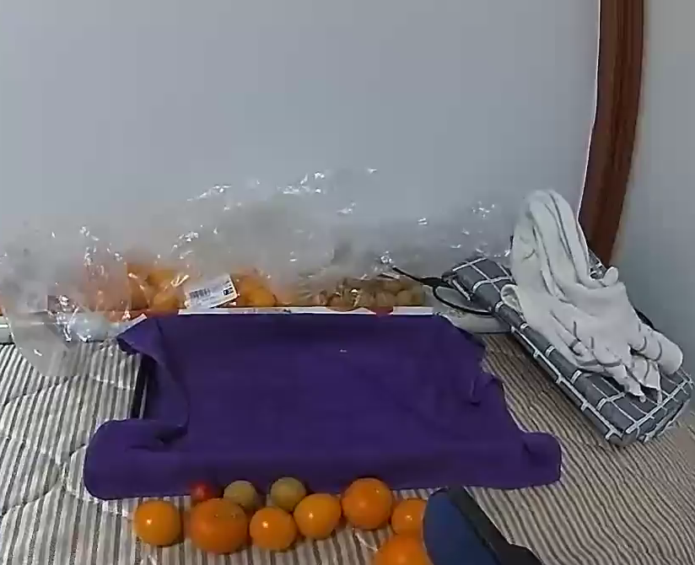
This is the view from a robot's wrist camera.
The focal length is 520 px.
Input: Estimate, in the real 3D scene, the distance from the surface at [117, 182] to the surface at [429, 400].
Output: Roughly 17.7 in in a straight line.
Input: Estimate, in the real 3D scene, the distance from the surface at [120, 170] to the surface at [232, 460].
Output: Roughly 16.3 in in a straight line.
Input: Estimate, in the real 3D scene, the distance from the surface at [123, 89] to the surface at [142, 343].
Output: Roughly 12.5 in in a straight line.
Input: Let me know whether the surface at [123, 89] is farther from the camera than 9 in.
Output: Yep
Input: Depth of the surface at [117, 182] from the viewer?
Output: About 23.5 in from the camera.
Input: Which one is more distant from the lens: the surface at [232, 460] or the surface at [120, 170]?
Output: That's the surface at [120, 170].
